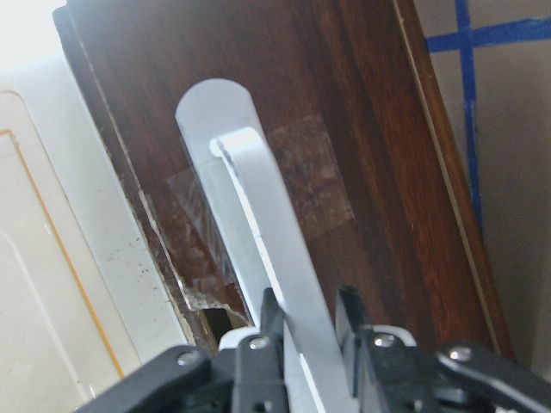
closest between the spot at pixel <273, 59> and the spot at pixel <449, 328>:
the spot at pixel <273, 59>
the spot at pixel <29, 308> distance to camera:
20.9 cm
the spot at pixel <504, 203> camera depth:
24.8 cm
direct distance the spot at pixel <449, 328>–the spot at pixel <29, 308>:
25.6 cm
